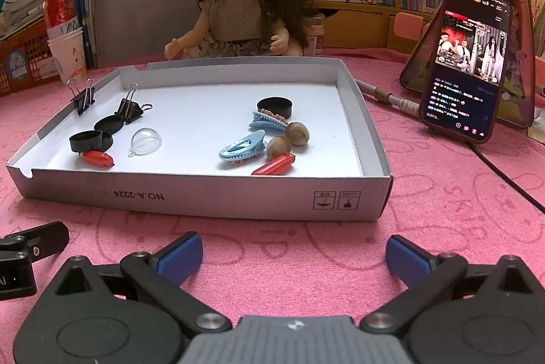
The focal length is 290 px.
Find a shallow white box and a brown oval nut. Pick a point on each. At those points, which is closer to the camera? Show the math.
Shallow white box: at (203, 103), depth ≈ 29.8 cm
Brown oval nut: at (296, 133), depth ≈ 22.6 cm
Compare the depths: 22.6 < 29.8
Answer: brown oval nut
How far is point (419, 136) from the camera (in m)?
0.26
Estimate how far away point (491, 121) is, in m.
0.23
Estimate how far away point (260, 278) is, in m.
0.14
